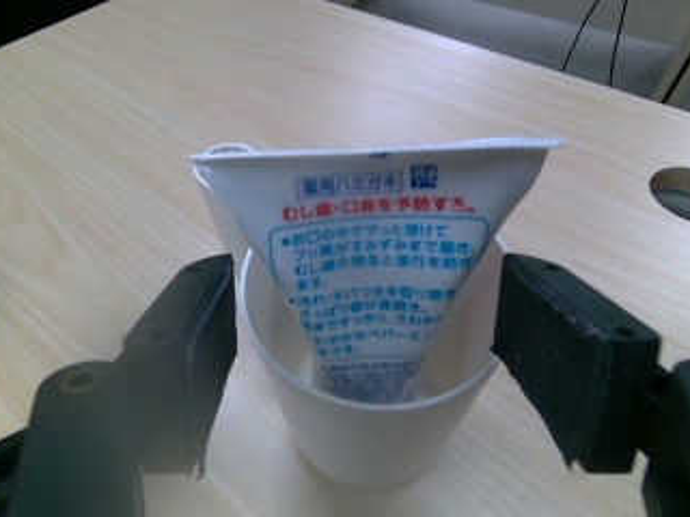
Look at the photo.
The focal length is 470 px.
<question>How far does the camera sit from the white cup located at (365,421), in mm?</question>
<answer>Roughly 115 mm</answer>
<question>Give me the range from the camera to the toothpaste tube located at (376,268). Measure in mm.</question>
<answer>Roughly 95 mm</answer>
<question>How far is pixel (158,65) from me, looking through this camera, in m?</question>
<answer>Roughly 0.40 m</answer>
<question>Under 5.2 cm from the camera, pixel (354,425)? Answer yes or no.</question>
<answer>No</answer>
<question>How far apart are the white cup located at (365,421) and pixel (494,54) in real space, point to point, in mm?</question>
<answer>Roughly 366 mm</answer>
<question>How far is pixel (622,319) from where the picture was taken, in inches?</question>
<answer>Roughly 3 in</answer>
